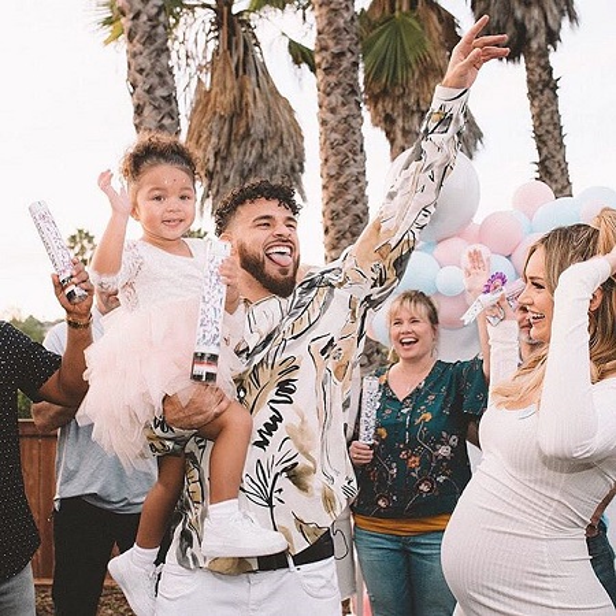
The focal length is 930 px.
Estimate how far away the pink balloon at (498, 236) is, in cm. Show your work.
Endpoints: (503, 210), (503, 256)
Physical span ≈ 25.8 cm
Span in pixels = 256 - 210 = 46 px
Distance from the camera = focal length · physical span / span in pixels = 930 · 25.8 / 46 = 521.6 cm
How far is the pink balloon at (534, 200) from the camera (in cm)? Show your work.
Endpoints: (515, 210), (546, 184)
Physical span ≈ 24.3 cm
Span in pixels = √((546 - 515)² + (210 - 184)²) = 40 px
Distance from the camera = focal length · physical span / span in pixels = 930 · 24.3 / 40 = 565.0 cm
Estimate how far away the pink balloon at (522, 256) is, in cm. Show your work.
Endpoints: (540, 233), (518, 276)
Physical span ≈ 26.9 cm
Span in pixels = √((540 - 518)² + (276 - 233)²) = 48 px
Distance from the camera = focal length · physical span / span in pixels = 930 · 26.9 / 48 = 521.2 cm
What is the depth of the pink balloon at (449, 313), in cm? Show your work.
Endpoints: (431, 300), (466, 300)
Physical span ≈ 19.1 cm
Span in pixels = 466 - 431 = 35 px
Distance from the camera = focal length · physical span / span in pixels = 930 · 19.1 / 35 = 507.5 cm
